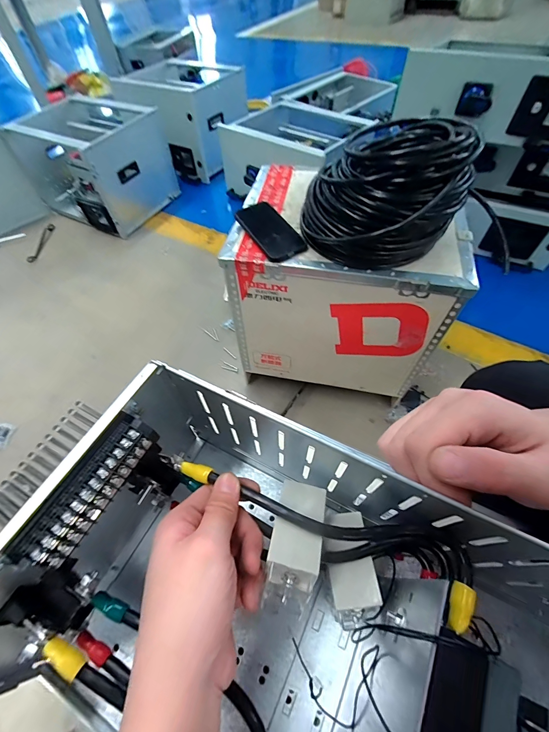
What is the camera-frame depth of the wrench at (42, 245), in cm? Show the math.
Opposite edges: (52, 223), (29, 263)
Physical size parallel to the image plane ≈ 22.0 cm
Apparent size = √((52 - 29)² + (263 - 223)²) = 46 px
Focal length ≈ 310 px
Depth = focal length · physical size / apparent size = 310 · 22.0 / 46 = 148.3 cm
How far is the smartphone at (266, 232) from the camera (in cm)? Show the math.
Opposite edges: (249, 205), (292, 257)
Physical size parallel to the image plane ≈ 13.0 cm
Apparent size = √((292 - 249)² + (257 - 205)²) = 67 px
Depth = focal length · physical size / apparent size = 310 · 13.0 / 67 = 60.1 cm
